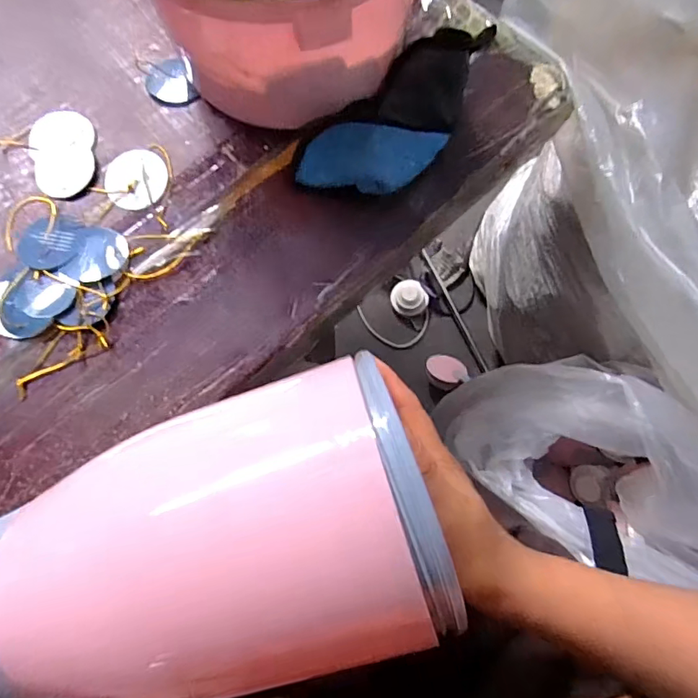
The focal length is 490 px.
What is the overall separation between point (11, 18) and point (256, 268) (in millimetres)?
340

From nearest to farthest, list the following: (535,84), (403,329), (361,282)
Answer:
(361,282) < (535,84) < (403,329)

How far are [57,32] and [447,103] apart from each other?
35.8cm

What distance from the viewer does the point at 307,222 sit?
397 mm

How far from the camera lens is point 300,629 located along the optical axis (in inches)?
9.08

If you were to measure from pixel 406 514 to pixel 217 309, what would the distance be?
0.245 metres

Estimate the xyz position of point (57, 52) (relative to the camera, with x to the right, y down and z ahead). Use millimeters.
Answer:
(-261, -266, 437)

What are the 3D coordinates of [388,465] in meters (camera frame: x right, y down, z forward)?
(0.016, 0.045, 0.190)

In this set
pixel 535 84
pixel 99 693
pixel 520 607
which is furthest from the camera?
pixel 535 84

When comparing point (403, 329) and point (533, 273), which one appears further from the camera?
point (403, 329)

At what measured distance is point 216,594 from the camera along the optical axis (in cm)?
23.3

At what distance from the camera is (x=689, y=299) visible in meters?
0.378

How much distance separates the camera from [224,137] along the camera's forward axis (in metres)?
0.416

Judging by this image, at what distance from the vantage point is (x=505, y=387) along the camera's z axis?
0.529 m

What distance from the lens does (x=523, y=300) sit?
0.752 meters

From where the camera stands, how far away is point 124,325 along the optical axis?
37.0 cm

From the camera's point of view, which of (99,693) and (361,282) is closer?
(99,693)

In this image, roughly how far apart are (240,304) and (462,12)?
0.346 metres

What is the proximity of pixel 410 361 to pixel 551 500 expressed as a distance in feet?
2.058

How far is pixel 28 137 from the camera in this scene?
413 mm

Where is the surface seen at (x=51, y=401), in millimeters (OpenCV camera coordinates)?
(-217, 38, 355)

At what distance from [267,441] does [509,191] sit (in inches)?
37.74
